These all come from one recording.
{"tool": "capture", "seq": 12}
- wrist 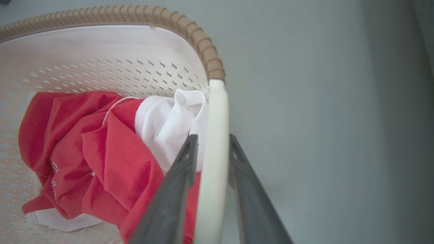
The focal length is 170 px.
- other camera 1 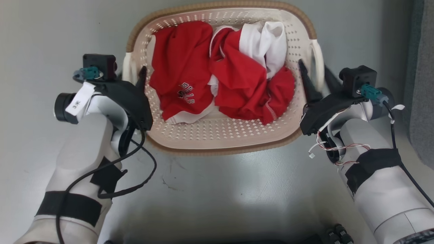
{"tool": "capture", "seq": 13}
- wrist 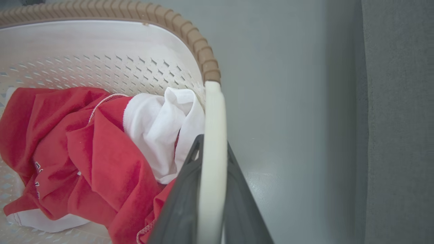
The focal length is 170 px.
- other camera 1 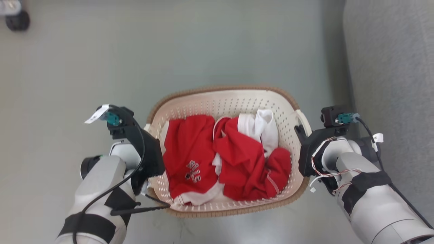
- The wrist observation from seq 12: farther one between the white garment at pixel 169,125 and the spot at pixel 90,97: the spot at pixel 90,97
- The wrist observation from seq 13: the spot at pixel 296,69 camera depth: 0.222m
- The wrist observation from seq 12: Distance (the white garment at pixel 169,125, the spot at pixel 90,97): 0.109m
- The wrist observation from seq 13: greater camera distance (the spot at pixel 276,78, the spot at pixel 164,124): the spot at pixel 276,78
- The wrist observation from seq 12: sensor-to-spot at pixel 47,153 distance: 0.172m
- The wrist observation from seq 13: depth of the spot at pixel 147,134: 0.151m
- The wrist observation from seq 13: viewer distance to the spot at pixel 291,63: 0.224m
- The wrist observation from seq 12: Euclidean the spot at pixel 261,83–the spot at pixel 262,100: 0.021m
